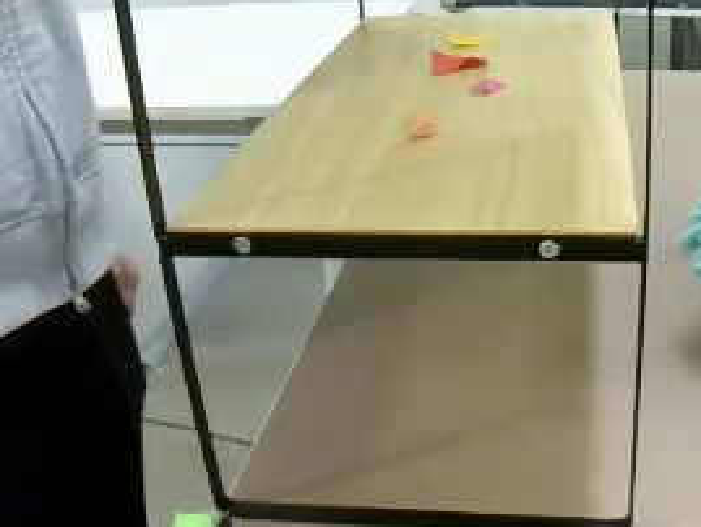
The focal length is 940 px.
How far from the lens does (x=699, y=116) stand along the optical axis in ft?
3.043

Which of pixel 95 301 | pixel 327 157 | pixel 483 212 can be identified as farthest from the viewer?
pixel 95 301

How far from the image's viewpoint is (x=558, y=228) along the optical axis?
36.2cm

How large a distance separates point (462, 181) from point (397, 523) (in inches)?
6.69

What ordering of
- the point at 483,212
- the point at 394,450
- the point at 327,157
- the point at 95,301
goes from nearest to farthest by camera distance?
the point at 483,212, the point at 327,157, the point at 394,450, the point at 95,301

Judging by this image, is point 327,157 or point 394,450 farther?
point 394,450

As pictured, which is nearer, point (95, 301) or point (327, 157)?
point (327, 157)

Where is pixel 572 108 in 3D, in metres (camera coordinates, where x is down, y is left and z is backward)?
(-0.083, -0.117, -0.485)

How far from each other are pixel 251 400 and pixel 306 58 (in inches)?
37.56

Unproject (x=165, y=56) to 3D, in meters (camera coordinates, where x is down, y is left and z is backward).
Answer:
(-0.302, 0.274, -1.341)

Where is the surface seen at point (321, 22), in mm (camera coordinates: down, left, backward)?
(-379, 49, -1449)

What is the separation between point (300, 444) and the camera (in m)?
0.517

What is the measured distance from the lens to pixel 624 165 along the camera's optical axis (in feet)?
1.349

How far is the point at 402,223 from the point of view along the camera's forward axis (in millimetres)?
380

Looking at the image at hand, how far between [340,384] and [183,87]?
708 mm

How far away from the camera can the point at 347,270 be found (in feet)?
2.289

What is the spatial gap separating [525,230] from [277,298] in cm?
203.1

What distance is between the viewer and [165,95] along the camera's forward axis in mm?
1150

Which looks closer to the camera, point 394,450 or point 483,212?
point 483,212

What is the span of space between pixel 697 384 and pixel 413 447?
173 mm

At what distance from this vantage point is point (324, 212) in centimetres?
39.7

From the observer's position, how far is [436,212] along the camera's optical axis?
0.387m

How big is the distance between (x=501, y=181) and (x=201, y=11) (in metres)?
1.346
